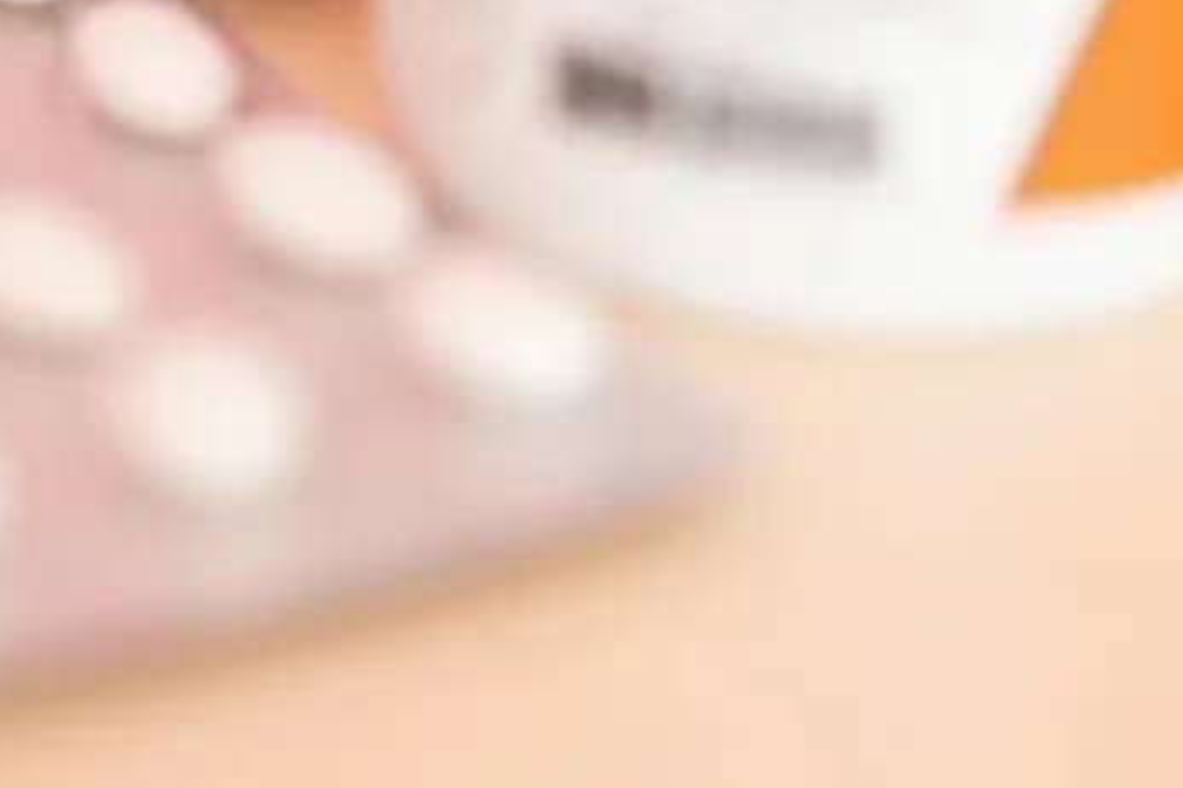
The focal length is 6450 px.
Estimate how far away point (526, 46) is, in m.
0.406
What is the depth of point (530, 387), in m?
0.391
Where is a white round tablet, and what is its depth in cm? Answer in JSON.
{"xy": [502, 332], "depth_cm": 39.2}
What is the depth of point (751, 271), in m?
0.404
